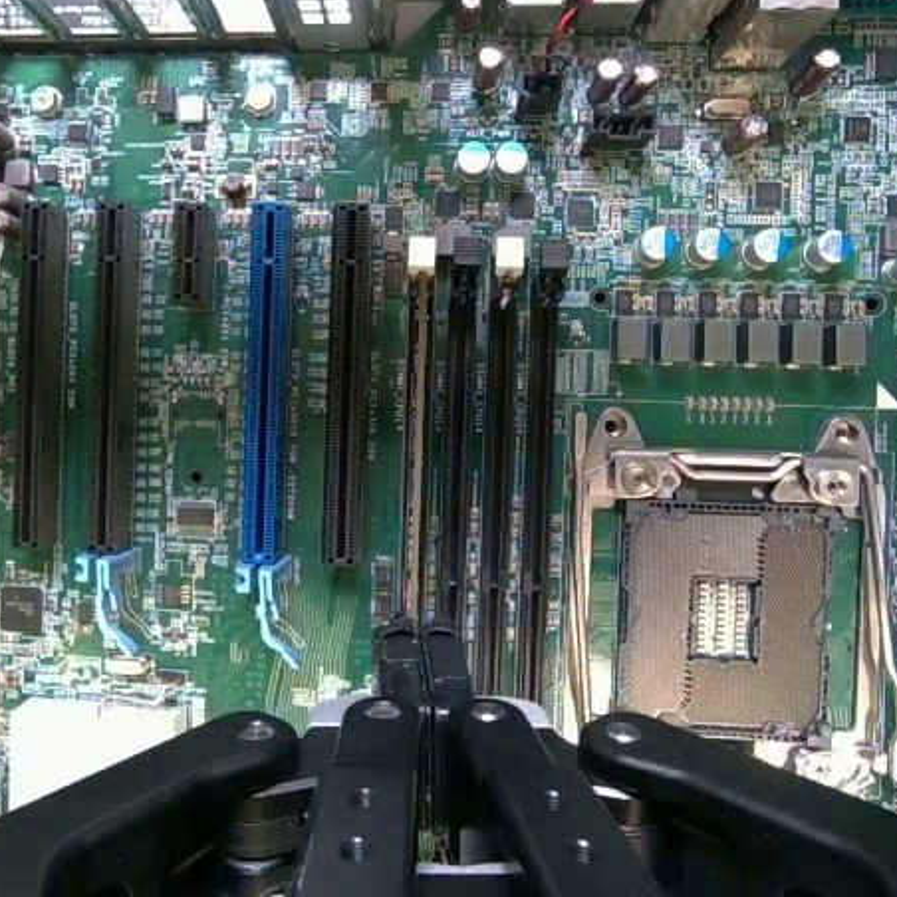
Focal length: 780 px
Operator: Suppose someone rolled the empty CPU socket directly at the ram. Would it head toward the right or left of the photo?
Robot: left
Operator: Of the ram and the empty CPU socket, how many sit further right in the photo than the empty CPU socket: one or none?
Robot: none
